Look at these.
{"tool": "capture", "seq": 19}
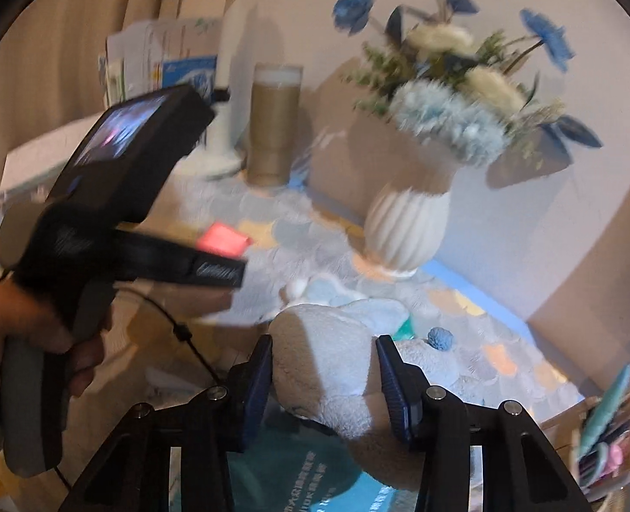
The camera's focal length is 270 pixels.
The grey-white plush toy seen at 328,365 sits 10.2cm from the camera.
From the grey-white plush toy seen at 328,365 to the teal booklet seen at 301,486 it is 7.3cm.
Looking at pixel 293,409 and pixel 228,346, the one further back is pixel 228,346.
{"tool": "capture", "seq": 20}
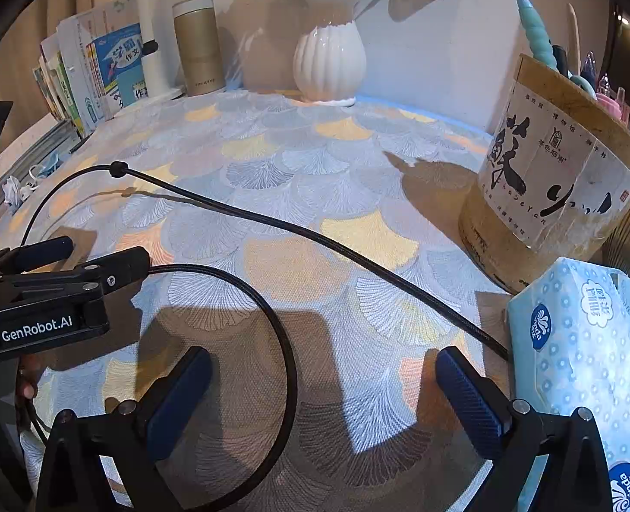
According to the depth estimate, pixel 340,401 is 9.6cm from the camera.
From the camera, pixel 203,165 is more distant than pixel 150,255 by 6.5cm.
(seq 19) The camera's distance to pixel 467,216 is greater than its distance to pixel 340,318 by 18.2cm.
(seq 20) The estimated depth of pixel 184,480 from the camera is 7.0cm.
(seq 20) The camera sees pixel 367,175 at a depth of 19.3cm.
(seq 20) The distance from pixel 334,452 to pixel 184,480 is 6.6cm.
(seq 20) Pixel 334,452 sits 8.2cm from the camera.
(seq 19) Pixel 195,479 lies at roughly 4.0cm from the camera.
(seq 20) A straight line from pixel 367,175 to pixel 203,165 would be 14.0cm long.
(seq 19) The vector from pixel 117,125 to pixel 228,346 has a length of 18.5cm.
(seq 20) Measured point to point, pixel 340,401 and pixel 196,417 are 6.2cm apart.
